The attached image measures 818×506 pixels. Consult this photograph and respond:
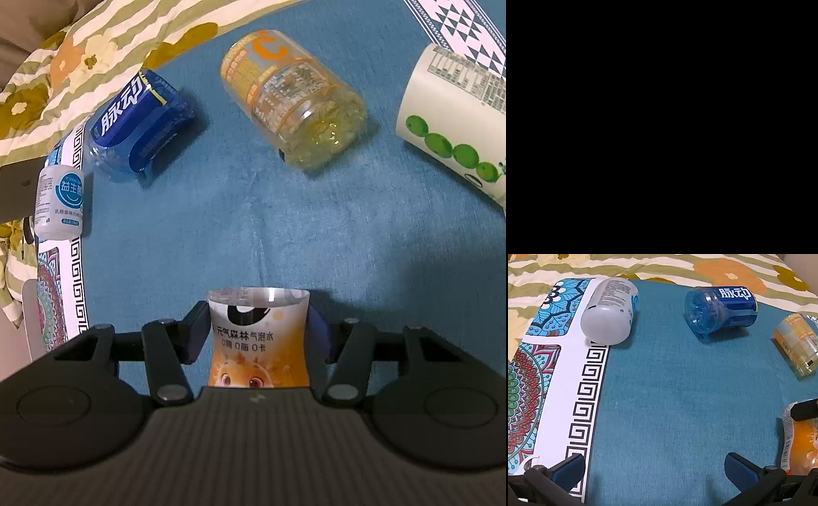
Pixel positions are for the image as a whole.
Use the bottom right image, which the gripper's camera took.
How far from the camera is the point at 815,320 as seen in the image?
38.5 centimetres

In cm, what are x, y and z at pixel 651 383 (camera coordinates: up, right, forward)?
(-0.4, -1.2, 24.2)

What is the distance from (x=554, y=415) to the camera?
204mm

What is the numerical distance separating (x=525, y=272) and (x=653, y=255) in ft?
1.600

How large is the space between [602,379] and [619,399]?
3.1 centimetres

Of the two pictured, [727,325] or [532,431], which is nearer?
[532,431]

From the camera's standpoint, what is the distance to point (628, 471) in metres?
0.185

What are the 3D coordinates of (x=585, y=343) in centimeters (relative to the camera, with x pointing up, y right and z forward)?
(4.8, -9.7, 25.8)

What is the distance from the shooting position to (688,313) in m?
0.286

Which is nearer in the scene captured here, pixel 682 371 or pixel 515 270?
pixel 682 371

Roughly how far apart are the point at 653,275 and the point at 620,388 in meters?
0.508

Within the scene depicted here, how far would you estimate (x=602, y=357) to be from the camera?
0.251 m

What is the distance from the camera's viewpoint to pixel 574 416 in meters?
0.206

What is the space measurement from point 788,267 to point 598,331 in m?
1.265

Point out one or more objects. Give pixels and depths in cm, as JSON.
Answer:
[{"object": "cloth", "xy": [673, 408], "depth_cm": 22.9}]

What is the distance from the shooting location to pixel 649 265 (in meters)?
0.652

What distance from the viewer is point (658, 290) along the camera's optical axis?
0.337 m

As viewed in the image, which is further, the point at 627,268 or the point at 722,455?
the point at 627,268
